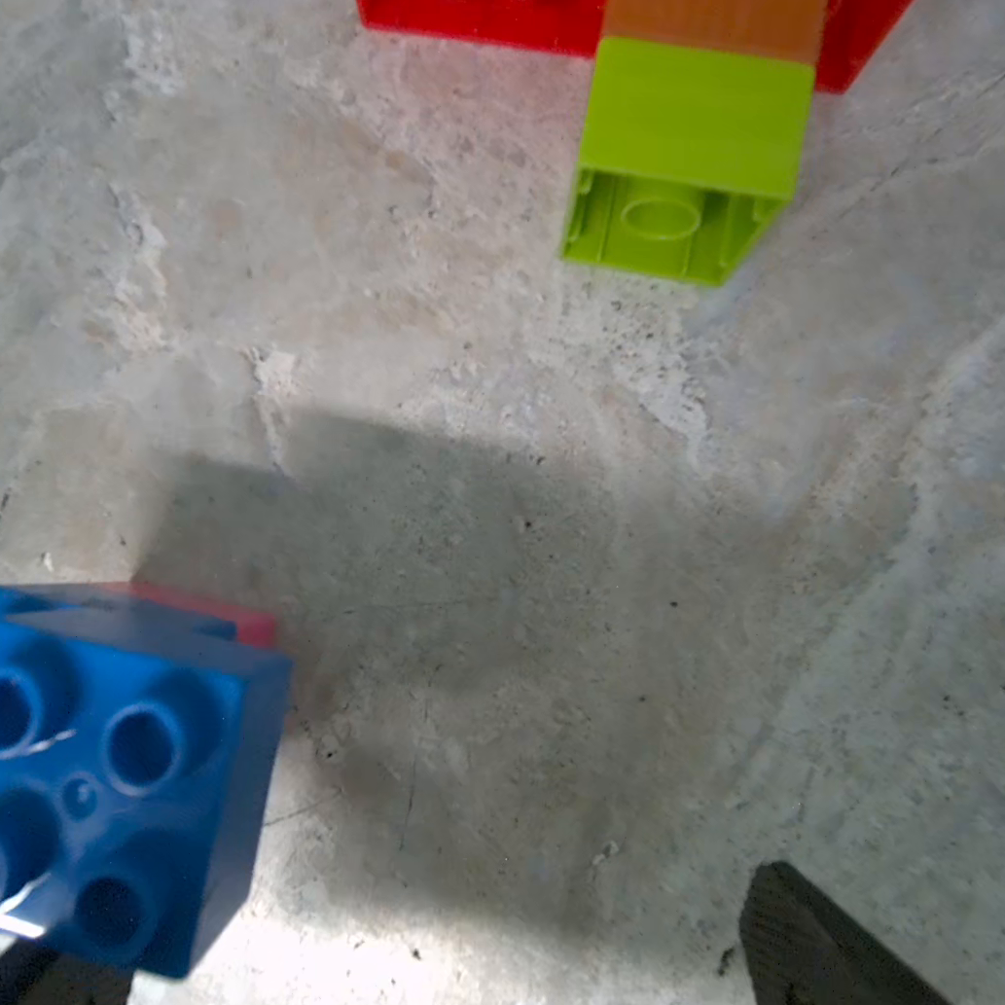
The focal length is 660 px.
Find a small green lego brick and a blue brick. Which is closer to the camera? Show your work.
Small green lego brick: pixel (691, 152), depth ≈ 10.0 cm
Blue brick: pixel (107, 768), depth ≈ 7.4 cm
Comparison: 7.4 < 10.0
Answer: blue brick
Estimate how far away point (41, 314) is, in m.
0.140
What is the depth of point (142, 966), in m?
0.076
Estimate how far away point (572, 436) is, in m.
0.130
